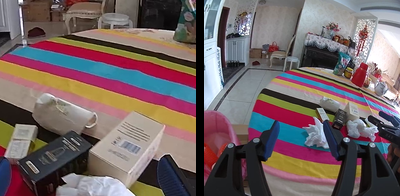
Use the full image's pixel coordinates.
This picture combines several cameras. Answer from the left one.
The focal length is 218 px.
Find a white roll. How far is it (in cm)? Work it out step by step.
Pixel: (64, 113)
Edges: (34, 106), (88, 128)
Apparent size = √((88 − 34)² + (128 − 106)²) = 58 px
Actual size ≈ 8.7 cm
Distance = focal length × actual size / apparent size = 218 × 8.7 / 58 = 32.7 cm
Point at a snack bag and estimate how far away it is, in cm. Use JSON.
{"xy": [194, 11], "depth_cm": 60.5}
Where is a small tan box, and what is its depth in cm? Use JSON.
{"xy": [21, 140], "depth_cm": 29.0}
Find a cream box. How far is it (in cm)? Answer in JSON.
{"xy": [127, 148], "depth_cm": 23.4}
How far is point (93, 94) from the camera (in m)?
0.414
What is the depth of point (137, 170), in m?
0.230
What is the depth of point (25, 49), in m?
0.613
